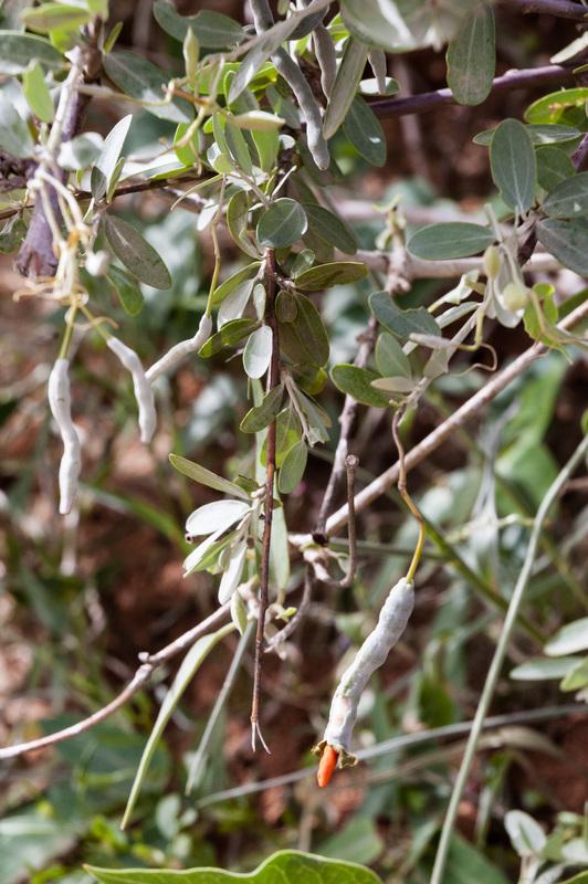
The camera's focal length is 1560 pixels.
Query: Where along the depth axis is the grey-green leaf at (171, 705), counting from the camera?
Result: 39.9 centimetres
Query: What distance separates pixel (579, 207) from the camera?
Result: 32.6 centimetres
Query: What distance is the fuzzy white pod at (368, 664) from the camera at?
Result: 32.4 centimetres
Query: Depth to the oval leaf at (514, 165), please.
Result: 32.4 centimetres
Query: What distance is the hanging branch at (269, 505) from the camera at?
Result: 34.1 centimetres
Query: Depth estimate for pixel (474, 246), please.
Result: 32.0 centimetres
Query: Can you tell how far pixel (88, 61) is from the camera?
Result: 30.6 centimetres
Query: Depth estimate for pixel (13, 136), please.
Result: 29.6 centimetres
